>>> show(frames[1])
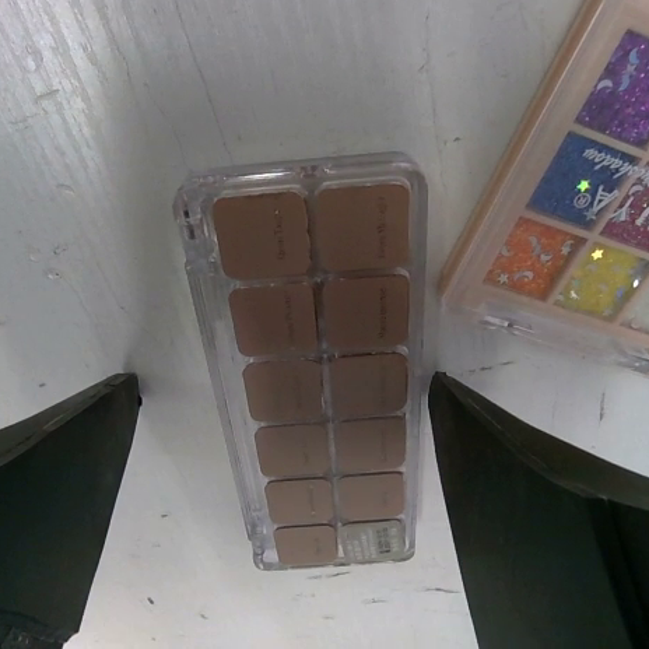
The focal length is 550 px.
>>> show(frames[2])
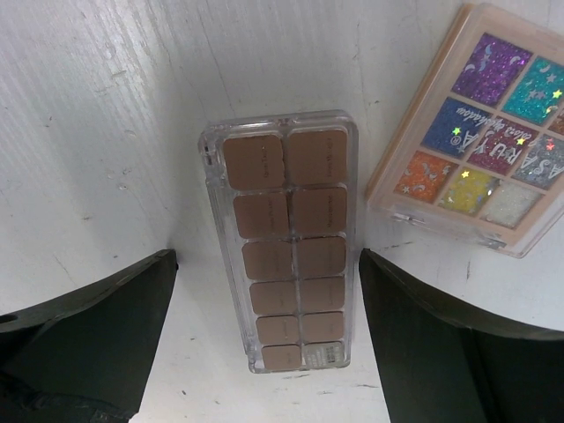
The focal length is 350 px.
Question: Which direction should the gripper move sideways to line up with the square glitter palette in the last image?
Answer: right

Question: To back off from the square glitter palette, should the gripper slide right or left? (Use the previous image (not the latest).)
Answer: left

